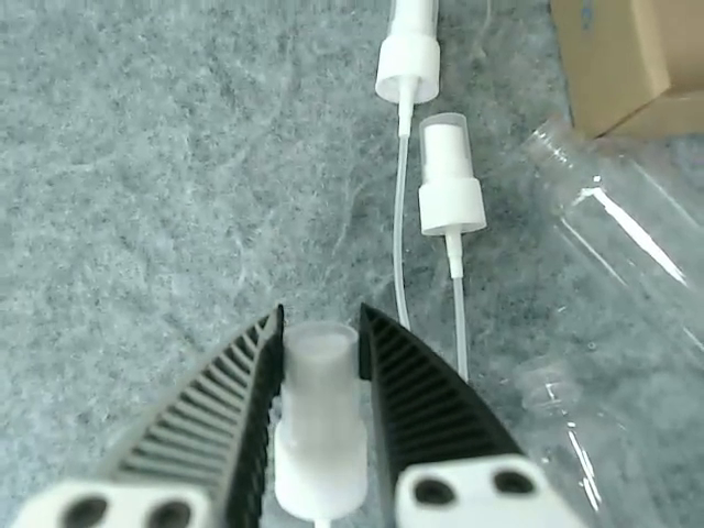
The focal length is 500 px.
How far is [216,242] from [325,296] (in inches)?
1.80

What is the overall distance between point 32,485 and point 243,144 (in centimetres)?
15.3

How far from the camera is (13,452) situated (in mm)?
190

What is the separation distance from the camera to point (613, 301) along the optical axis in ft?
0.569

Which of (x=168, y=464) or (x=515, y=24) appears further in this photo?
(x=515, y=24)

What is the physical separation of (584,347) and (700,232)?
0.183 ft

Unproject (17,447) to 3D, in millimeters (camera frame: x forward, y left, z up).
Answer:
(190, 128, -68)

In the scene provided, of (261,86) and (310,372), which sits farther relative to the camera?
(261,86)

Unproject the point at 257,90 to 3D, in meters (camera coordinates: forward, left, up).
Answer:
(0.186, 0.035, 0.067)

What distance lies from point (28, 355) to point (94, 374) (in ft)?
0.090

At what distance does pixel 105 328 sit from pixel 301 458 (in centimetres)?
10.4

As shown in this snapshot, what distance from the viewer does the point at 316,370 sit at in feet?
0.401

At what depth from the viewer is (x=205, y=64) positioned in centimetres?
18.8

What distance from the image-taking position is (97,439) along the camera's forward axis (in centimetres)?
18.7

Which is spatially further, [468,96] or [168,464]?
[468,96]

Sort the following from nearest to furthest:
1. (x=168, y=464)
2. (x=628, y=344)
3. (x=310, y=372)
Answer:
1. (x=168, y=464)
2. (x=310, y=372)
3. (x=628, y=344)

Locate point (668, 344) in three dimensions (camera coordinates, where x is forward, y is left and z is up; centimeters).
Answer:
(17.1, -10.9, -2.6)

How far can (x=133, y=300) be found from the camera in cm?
18.8

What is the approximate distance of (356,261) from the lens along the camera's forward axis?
18.0 centimetres

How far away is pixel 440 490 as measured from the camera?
78 millimetres

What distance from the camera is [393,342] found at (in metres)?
0.120

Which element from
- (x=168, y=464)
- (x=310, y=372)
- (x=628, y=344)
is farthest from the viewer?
(x=628, y=344)

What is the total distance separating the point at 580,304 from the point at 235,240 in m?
0.126
